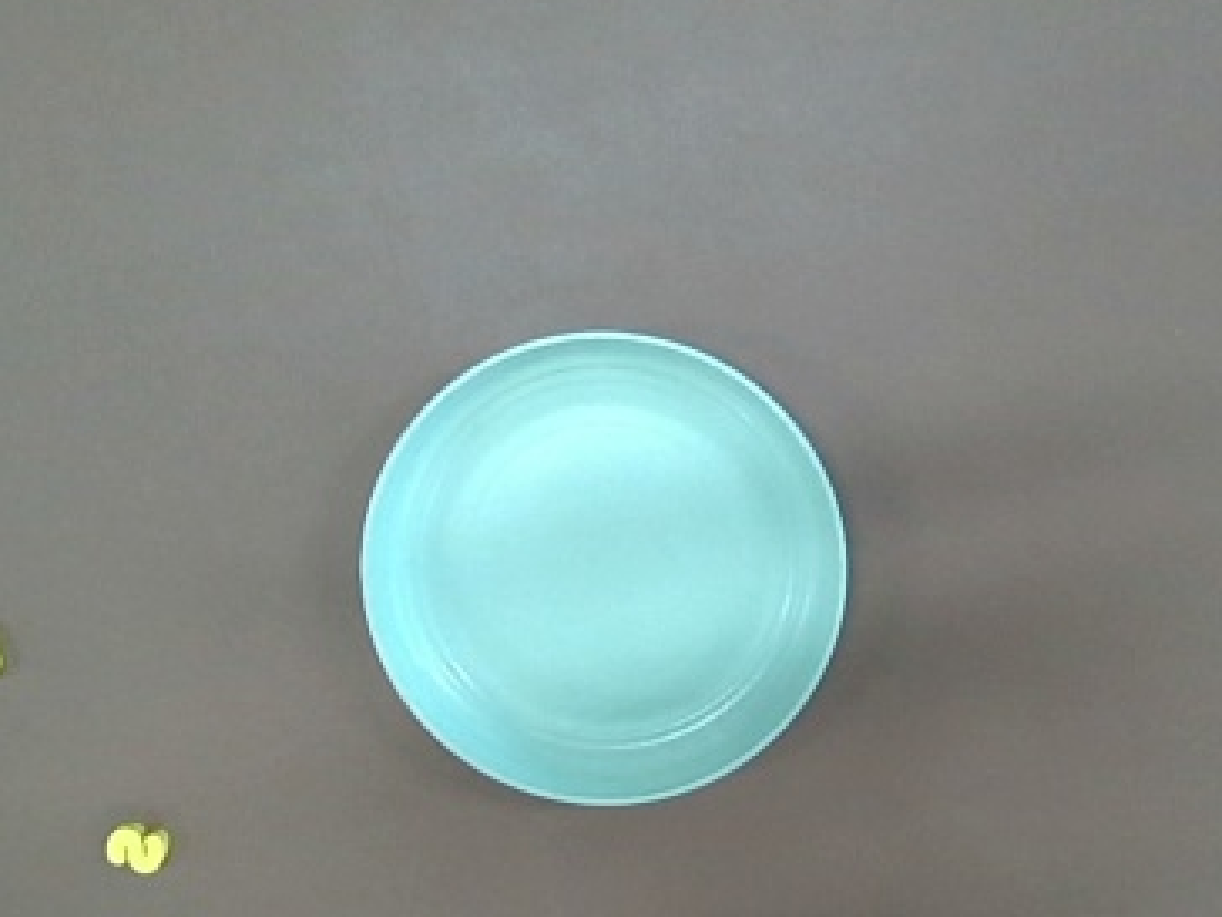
How wide is the blue plate at (605, 545), so I know how far to open the claw? -> About 197 mm.
How far from the camera would you say the blue plate at (605, 545) is? -> 551 mm.
